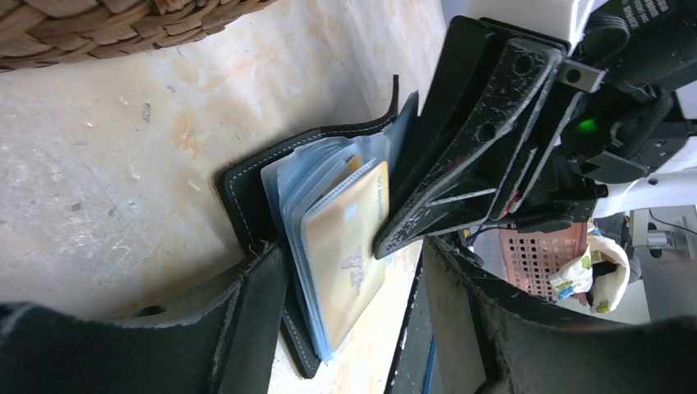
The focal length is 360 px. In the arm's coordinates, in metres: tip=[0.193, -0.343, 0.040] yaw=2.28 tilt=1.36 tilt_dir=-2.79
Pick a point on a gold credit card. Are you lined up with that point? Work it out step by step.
Gold credit card: at (342, 222)
Spot straight below the gripper: (339, 244)
Offset right in the picture ≈ -0.003 m
Offset up in the picture ≈ 0.008 m
Picture right, in the arm's axes = (cos(yaw), sin(yaw)) = (cos(2.28), sin(2.28)) = (-0.651, 0.759)
Picture up, in the arm's axes = (-sin(yaw), cos(yaw)) = (-0.759, -0.651)
Move = offset right * picture right + offset up * picture up = -0.003 * (-0.651, 0.759) + 0.008 * (-0.759, -0.651) = (-0.004, -0.007) m
Goal = tip + move = (0.193, -0.343) + (-0.004, -0.007) = (0.189, -0.350) m
Length of the move = sqrt((-0.004)^2 + (-0.007)^2) = 0.008 m
Lined up (within 0.02 m)? 0.008 < 0.02, so yes
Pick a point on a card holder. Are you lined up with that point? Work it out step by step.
Card holder: at (240, 186)
Spot straight below the gripper: (339, 244)
Offset right in the picture ≈ -0.040 m
Offset up in the picture ≈ 0.017 m
Picture right, in the arm's axes = (cos(yaw), sin(yaw)) = (cos(2.28), sin(2.28)) = (-0.651, 0.759)
Picture up, in the arm's axes = (-sin(yaw), cos(yaw)) = (-0.759, -0.651)
Move = offset right * picture right + offset up * picture up = -0.040 * (-0.651, 0.759) + 0.017 * (-0.759, -0.651) = (0.013, -0.041) m
Goal = tip + move = (0.193, -0.343) + (0.013, -0.041) = (0.206, -0.384) m
Length of the move = sqrt(0.013^2 + (-0.041)^2) = 0.043 m
Lined up (within 0.02 m)? 0.043 >= 0.02, so no
